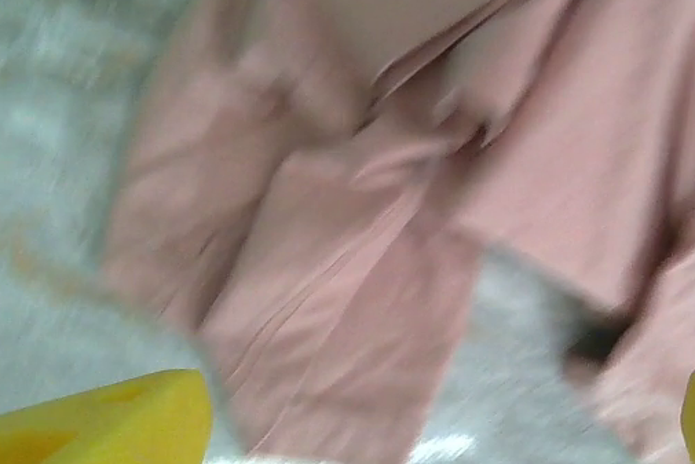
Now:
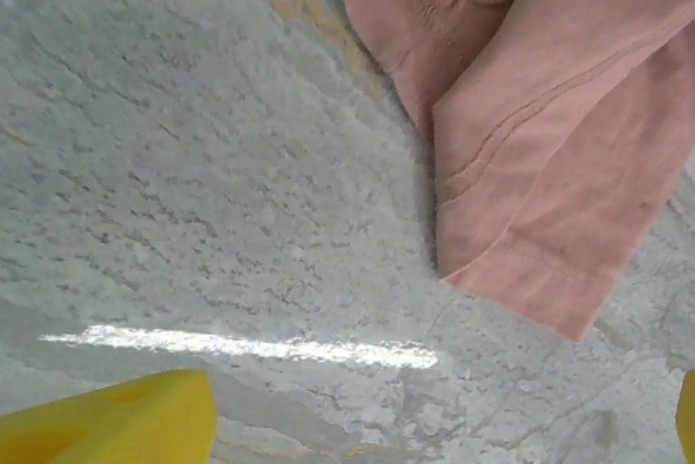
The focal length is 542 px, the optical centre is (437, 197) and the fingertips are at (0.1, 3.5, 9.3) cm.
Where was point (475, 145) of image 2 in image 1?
[240, 352]
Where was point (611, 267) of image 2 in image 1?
[420, 405]
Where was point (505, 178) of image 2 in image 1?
[277, 369]
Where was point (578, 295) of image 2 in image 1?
[387, 438]
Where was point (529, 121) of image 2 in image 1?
[289, 320]
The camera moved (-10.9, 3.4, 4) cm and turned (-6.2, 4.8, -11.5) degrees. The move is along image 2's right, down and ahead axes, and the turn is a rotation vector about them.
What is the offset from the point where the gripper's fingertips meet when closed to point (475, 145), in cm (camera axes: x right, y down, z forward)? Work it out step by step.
Same point in image 1: (240, 352)
Lens distortion: small
Without the rotation = (240, 352) rotated by (6.2, -4.8, 11.5) degrees = (170, 248)
Disparity in x = 170 - 475 = -305 px
Pixels from centre = 170 - 437 = -267 px
Depth = (focal length * move right - pixels from centre * move ahead) / disparity = (542 * (-10.9) - (-267) * 4) / (-305) = (-5907.8 - (-1068)) / (-305) = -4839.8 / (-305) = 15.9 cm
Right of the camera = (x - centre x) * depth / focal length = (475 - 437) * 15.9 / 542 = 1.1 cm
Down from the camera = (y - centre y) * depth / focal length = (145 - 197) * 15.9 / 542 = -1.5 cm
Offset = (right, down, depth) - fingertips = (1.1, -1.5, 15.9) - (0.1, 3.5, 9.3) = (1.0, -5.0, 6.6) cm
Between the fingers? no
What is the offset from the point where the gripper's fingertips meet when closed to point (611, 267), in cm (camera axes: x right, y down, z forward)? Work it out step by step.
Same point in image 1: (420, 405)
Lens distortion: small
Without the rotation = (420, 405) rotated by (6.2, -4.8, 11.5) degrees = (341, 330)
Disparity in x = 341 - 611 = -270 px
Pixels from centre = 341 - 437 = -96 px
Depth = (focal length * move right - pixels from centre * move ahead) / disparity = (542 * (-10.9) - (-96) * 4) / (-270) = (-5907.8 - (-384)) / (-270) = -5523.8 / (-270) = 20.5 cm
Right of the camera = (x - centre x) * depth / focal length = (611 - 437) * 20.5 / 542 = 6.6 cm
Down from the camera = (y - centre y) * depth / focal length = (267 - 197) * 20.5 / 542 = 2.6 cm
Offset = (right, down, depth) - fingertips = (6.6, 2.6, 20.5) - (0.1, 3.5, 9.3) = (6.5, -0.9, 11.2) cm
Between the fingers? no
